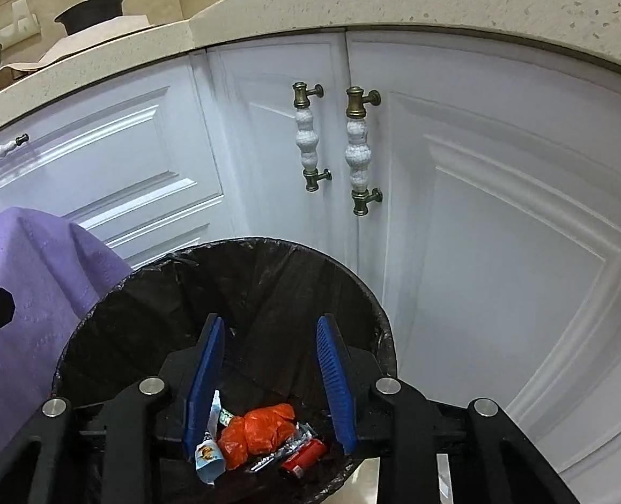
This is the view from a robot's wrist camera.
(1) Range to the spot at (493,250)? (Unit: centimeters) Answer in a sentence.
Solution: The depth at the spot at (493,250) is 21.3 centimeters.
(2) Range to the spot at (147,14)? (Unit: centimeters) Answer in a sentence.
Solution: The depth at the spot at (147,14) is 78.6 centimeters.
(3) Range to the spot at (110,171)? (Unit: centimeters) Answer in a sentence.
Solution: The depth at the spot at (110,171) is 53.2 centimeters.
(4) Range to the spot at (313,99)? (Unit: centimeters) Answer in a sentence.
Solution: The depth at the spot at (313,99) is 31.0 centimeters.
(5) Range to the spot at (525,152)? (Unit: centimeters) Answer in a sentence.
Solution: The depth at the spot at (525,152) is 16.0 centimeters.
(6) Range to the spot at (168,184)? (Unit: centimeters) Answer in a sentence.
Solution: The depth at the spot at (168,184) is 61.6 centimeters.
